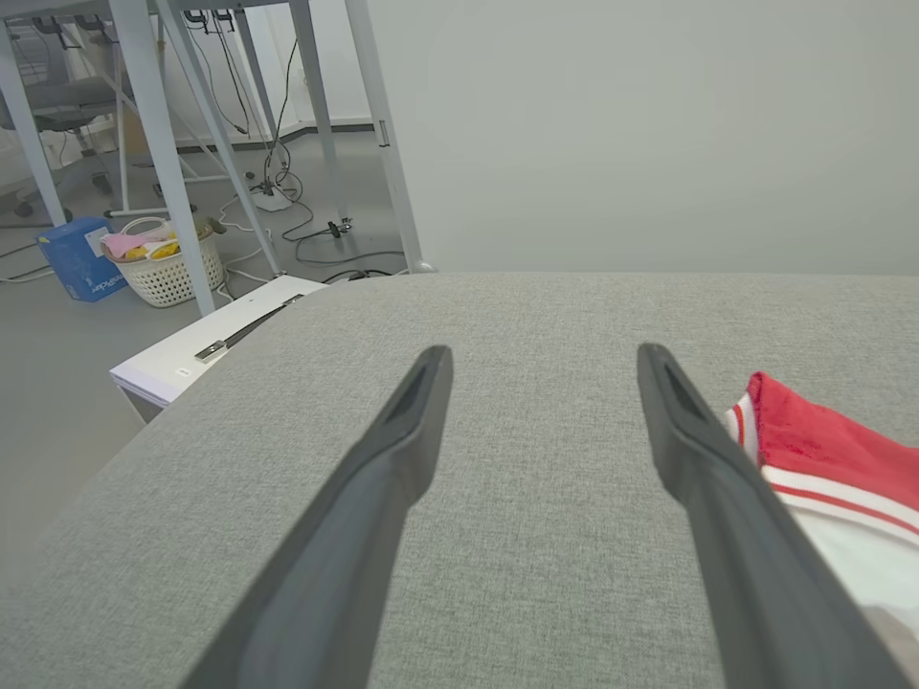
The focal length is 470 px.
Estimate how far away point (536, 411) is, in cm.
27.6
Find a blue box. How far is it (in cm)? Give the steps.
Position in the image: (89, 276)
Edge pixels: (68, 223), (102, 296)
Size in the image = sqrt((102 - 68)**2 + (296 - 223)**2) = 81 px
Real size ~ 22.2 cm
Distance from the camera = focal length * real size / size in the image = 470 * 22.2 / 81 = 128.8 cm
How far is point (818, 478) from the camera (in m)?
0.216
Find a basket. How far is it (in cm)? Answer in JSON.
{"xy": [157, 276], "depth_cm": 120.8}
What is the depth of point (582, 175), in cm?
61.0
